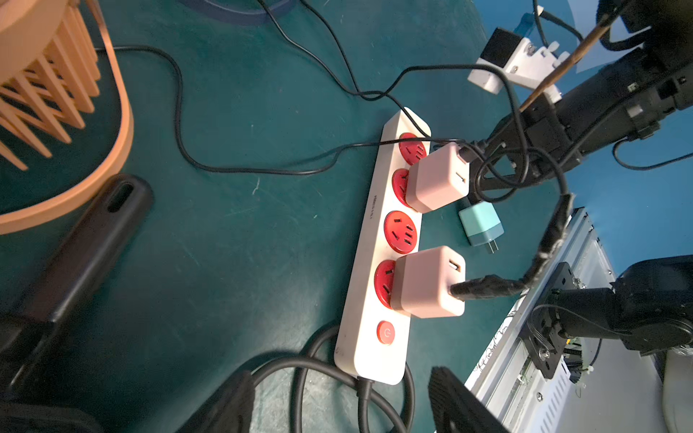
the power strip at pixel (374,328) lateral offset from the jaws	23 mm right
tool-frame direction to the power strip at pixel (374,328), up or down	down
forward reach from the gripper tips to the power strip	63 mm
